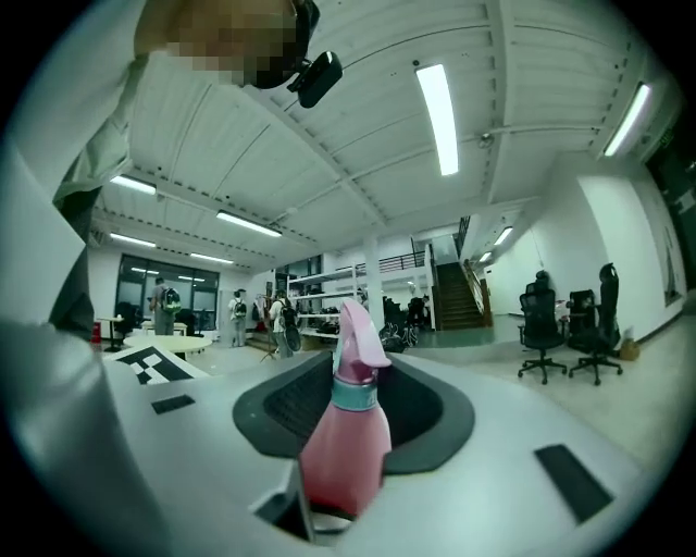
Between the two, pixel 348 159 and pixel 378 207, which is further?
pixel 378 207

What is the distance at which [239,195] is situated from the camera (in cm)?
208.7

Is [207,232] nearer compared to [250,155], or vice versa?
[250,155]

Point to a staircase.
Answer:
(454, 297)

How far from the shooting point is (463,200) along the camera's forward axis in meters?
2.454

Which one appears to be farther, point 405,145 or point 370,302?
point 370,302

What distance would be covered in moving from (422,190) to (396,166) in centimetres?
69.3

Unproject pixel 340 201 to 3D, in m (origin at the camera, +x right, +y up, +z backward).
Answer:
(-0.180, 1.169, -2.512)

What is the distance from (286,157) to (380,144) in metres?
1.082

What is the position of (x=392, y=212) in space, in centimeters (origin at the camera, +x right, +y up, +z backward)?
(74.1, 114.8, -290.3)

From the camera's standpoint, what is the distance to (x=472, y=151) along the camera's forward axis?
1.496m

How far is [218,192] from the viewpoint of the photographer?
6.273 ft

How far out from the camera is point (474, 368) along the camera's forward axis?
6.479ft

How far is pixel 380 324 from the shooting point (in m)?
2.870

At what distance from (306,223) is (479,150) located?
3.008 meters

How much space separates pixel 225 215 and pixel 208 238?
1.778 m

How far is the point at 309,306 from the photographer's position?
3.858 meters

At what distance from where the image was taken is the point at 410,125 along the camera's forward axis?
1.277 m
